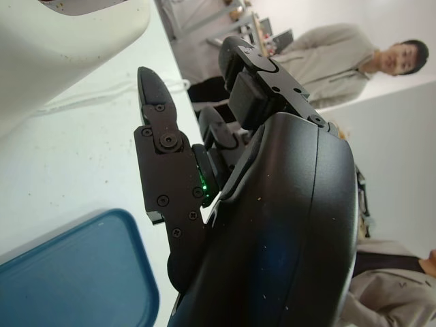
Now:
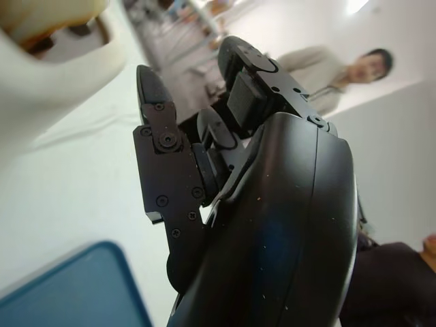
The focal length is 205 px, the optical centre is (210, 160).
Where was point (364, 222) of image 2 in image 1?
[367, 215]
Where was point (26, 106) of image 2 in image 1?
[39, 63]
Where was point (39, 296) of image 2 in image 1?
[49, 259]
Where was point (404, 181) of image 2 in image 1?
[415, 178]
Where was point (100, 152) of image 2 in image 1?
[113, 121]
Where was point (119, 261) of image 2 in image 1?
[127, 231]
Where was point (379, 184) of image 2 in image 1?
[389, 179]
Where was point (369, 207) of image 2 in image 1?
[375, 201]
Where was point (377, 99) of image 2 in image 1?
[403, 90]
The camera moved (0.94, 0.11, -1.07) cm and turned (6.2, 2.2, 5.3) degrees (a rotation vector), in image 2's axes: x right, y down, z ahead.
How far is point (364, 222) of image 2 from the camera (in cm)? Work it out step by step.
In image 1: (367, 215)
Lens distortion: small
Without the rotation = (367, 215) rotated by (-6.2, -2.2, -5.3) degrees = (365, 223)
Parallax in x = 365 - 364 = 1 px, too small to triangulate
Depth by eye ≈ 303.6 cm
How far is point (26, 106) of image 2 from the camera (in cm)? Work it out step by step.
In image 1: (39, 63)
Lens distortion: small
Without the rotation = (39, 63) rotated by (-6.2, -2.2, -5.3) degrees = (25, 102)
Parallax in y = 102 - 106 = -4 px, too small to triangulate
Depth by eye ≈ 8.8 cm
